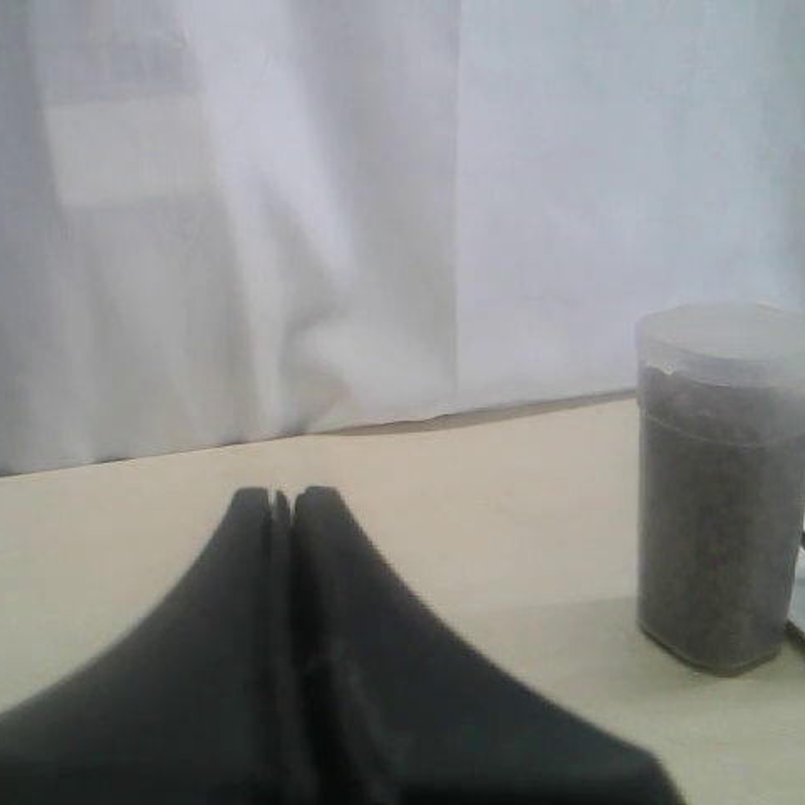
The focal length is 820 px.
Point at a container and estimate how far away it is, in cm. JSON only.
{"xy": [733, 373], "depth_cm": 37.8}
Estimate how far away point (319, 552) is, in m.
0.095
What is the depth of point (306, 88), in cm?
63.5
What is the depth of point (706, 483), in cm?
40.0
